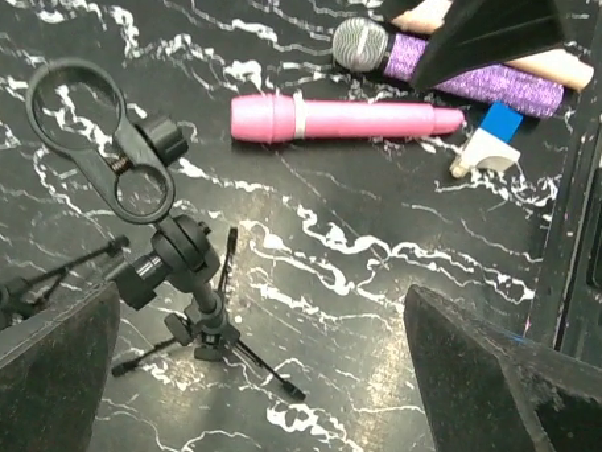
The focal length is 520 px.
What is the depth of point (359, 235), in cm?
50.4
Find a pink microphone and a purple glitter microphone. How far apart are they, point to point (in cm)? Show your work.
Pink microphone: pixel (267, 118), depth: about 49.1 cm
Purple glitter microphone: pixel (361, 38), depth: about 51.2 cm
Gap across the image: about 12.5 cm
Depth gap = 51.2 - 49.1 = 2.1 cm
Total distance = sqrt(gap across the image^2 + depth gap^2) = sqrt(12.5^2 + 2.1^2) = 12.7 cm
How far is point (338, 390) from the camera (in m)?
0.462
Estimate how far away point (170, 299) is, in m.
0.475
